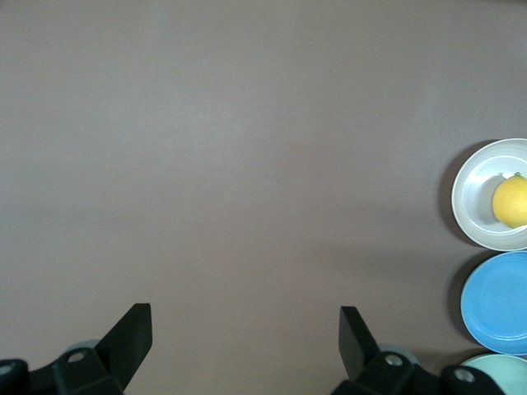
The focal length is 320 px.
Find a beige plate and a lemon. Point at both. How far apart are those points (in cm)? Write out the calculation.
Beige plate: pixel (473, 197), depth ≈ 57.4 cm
Lemon: pixel (512, 201), depth ≈ 52.3 cm
Gap across the image ≈ 3.2 cm
Depth gap = 57.4 - 52.3 = 5.1 cm
Total distance = √(gap across the image² + depth gap²) = √(3.2² + 5.1²) = 6.0 cm
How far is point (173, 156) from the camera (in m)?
0.614
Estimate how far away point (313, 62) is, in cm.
57.7
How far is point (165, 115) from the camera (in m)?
0.607
